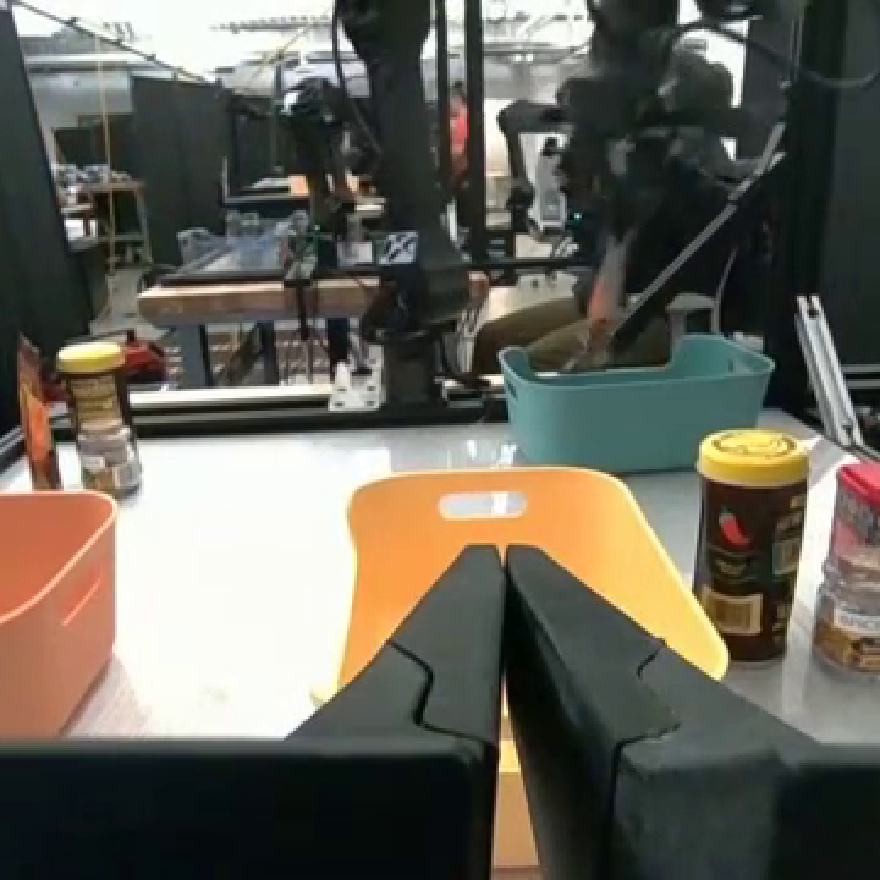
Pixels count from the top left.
Estimate the straight-line distance from the gripper tips to the jar at (861, 631). Answer: 12.7 inches.
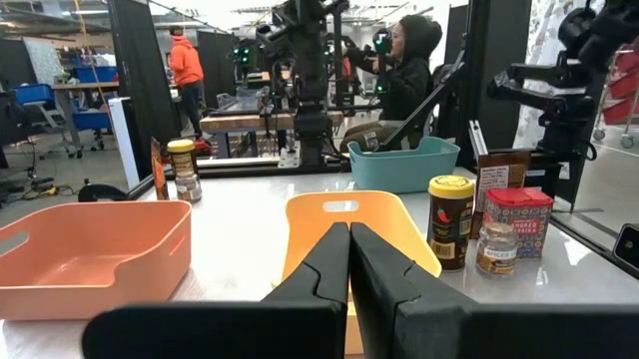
Estimate the straight-line distance from the gripper tips to the jar at (497, 235). Answer: 12.4 inches.
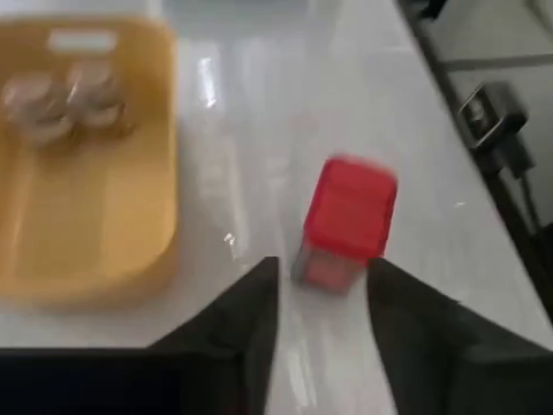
Estimate the straight-line distance from the gripper tips to the yellow bin at (55, 235). Answer: 9.7 inches.
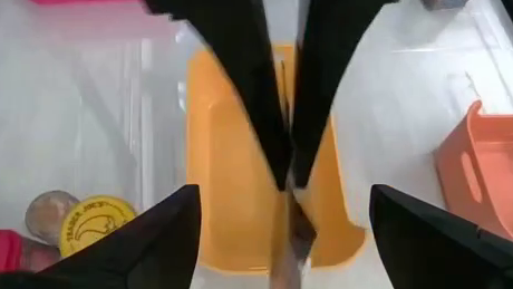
Estimate the straight-line distance from the gripper tips to the yellow bin at (228, 165). Answer: 10.5 inches.
